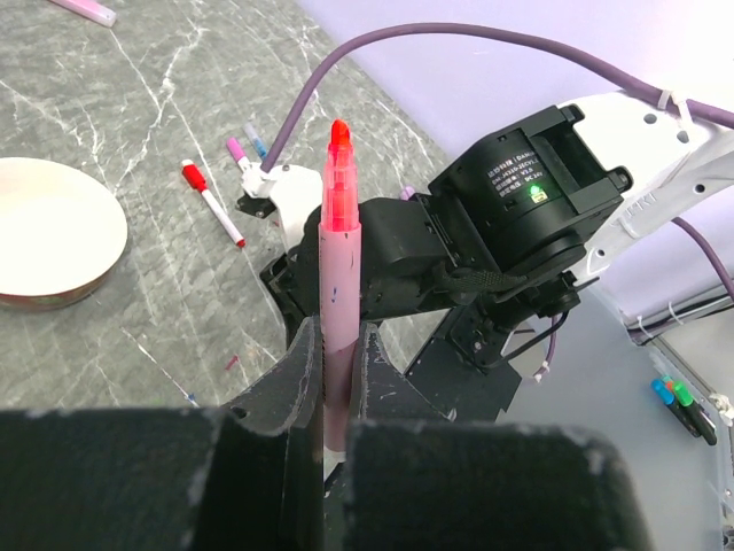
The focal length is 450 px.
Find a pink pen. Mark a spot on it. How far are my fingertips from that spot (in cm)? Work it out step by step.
Where the fingertips would meet: at (347, 332), depth ≈ 14.9 cm
Pink pen: at (341, 241), depth ≈ 11.3 cm
Forward = object depth - fingertip depth = 11.3 - 14.9 = -3.6 cm
Right of the fingertips ≈ 0.0 cm
Down from the fingertips ≈ -2.7 cm
Distance = √(forward² + right² + down²) = √((-3.6)² + 0.0² + (-2.7)²) = 4.5 cm
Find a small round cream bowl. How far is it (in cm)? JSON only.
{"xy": [46, 235], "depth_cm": 35.1}
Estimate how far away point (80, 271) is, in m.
0.31
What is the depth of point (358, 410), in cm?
8.1
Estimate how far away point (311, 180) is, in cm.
33.2
